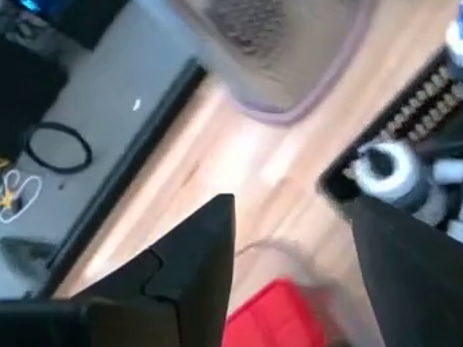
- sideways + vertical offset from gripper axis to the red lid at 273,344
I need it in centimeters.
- It's 0.2 centimeters to the left and 12.5 centimeters down in the gripper's frame.
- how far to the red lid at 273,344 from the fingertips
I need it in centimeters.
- 15.0 centimeters in a straight line.
